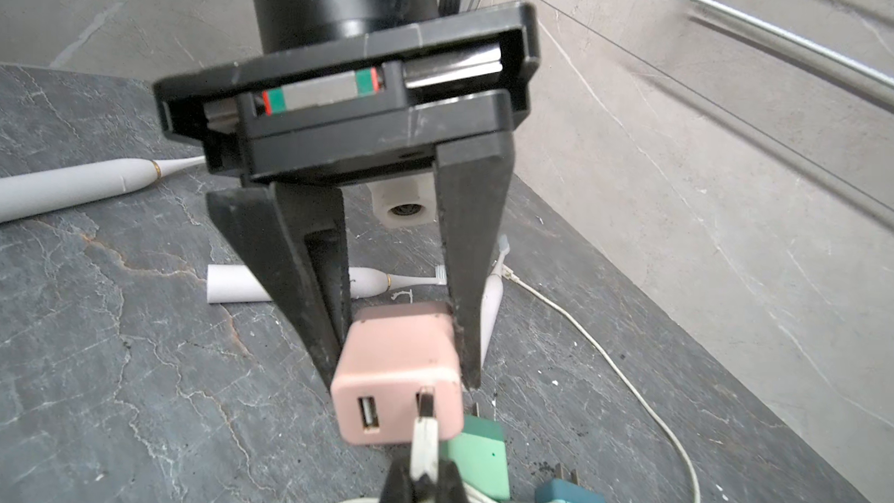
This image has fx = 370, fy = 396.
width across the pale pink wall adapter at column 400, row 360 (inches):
1.5
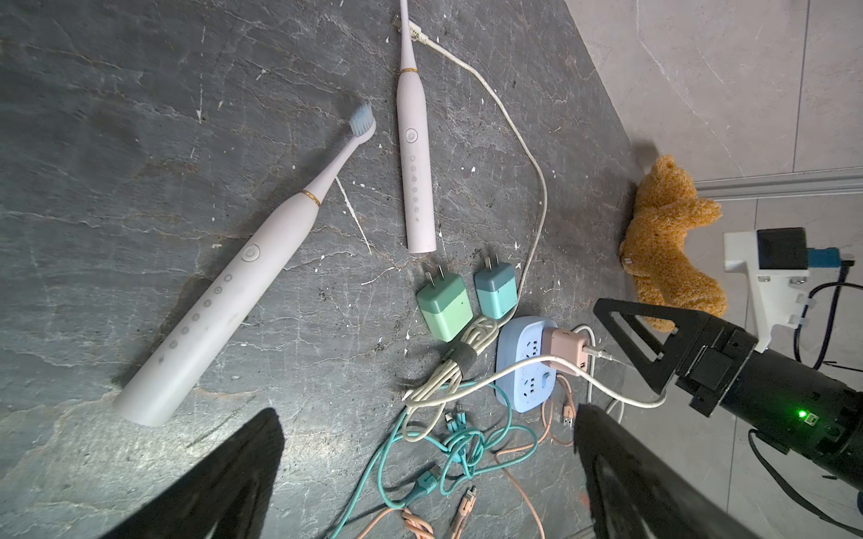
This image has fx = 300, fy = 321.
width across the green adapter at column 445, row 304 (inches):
1.7
